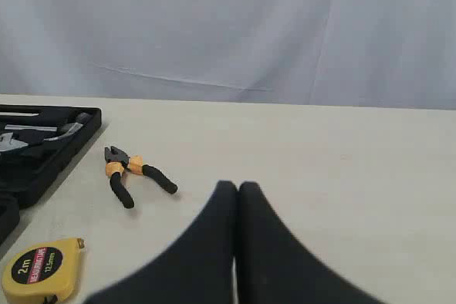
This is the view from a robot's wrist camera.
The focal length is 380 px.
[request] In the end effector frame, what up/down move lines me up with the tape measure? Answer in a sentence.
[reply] Moving 16.9cm down aligns it.
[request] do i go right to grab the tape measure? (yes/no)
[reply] No.
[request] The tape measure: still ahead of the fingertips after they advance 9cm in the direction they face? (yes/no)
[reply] Yes.
